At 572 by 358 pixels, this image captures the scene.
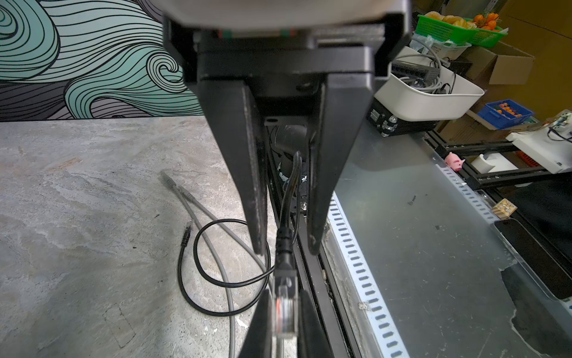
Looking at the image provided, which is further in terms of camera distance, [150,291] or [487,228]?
[487,228]

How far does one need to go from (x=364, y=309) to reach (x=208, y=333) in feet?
0.776

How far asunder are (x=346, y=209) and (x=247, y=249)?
0.220m

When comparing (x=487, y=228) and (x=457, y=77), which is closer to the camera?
(x=487, y=228)

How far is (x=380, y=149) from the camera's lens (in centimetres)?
57.0

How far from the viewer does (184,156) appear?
1.540ft

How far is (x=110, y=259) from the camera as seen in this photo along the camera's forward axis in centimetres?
31.9

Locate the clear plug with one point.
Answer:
(284, 309)

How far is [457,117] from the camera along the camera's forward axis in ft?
1.877

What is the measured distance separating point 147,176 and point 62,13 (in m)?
0.365

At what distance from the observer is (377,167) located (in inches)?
20.63

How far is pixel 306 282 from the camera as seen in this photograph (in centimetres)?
33.4

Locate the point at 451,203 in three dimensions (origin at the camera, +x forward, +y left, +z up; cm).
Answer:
(48.1, -40.8, -4.5)

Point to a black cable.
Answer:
(225, 285)

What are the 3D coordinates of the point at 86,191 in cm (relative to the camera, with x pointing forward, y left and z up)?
(38.6, 37.7, -1.4)

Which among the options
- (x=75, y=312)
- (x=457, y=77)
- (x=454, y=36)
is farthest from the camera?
(x=454, y=36)

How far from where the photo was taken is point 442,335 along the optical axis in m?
0.308

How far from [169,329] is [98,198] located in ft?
0.901

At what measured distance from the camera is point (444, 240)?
0.415 metres
